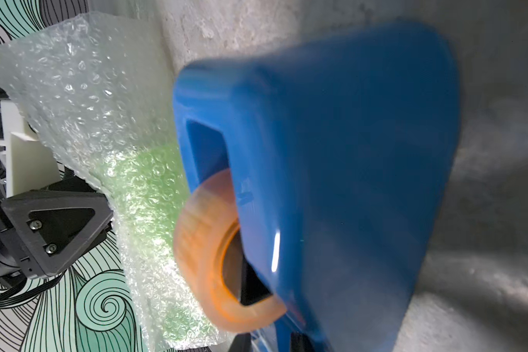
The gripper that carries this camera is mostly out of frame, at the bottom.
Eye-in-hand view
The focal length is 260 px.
How far forward must the end effector still travel before its fingertips come level with the bubble wrap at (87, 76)? Use cm. Answer in a sentence.
Looking down the gripper's axis, the fingertips are behind the bubble wrap by 10.8 centimetres.

Before approaching the bubble wrap, how far must I move horizontally and vertically to be lined up? Use cm. Answer in a sentence.
In the plane perpendicular to the gripper's axis, the tool must move to align with the bubble wrap by 10.9 centimetres left and 8.0 centimetres up.

